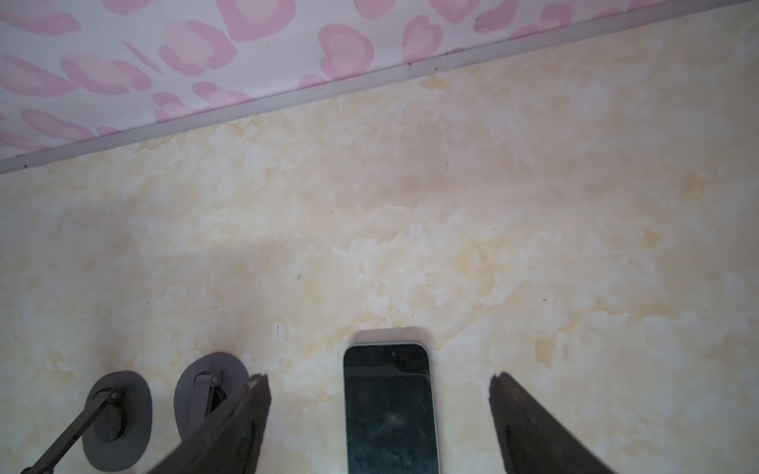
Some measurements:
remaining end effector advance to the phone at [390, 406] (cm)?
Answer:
Approx. 7 centimetres
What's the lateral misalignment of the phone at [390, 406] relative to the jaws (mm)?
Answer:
12 millimetres right
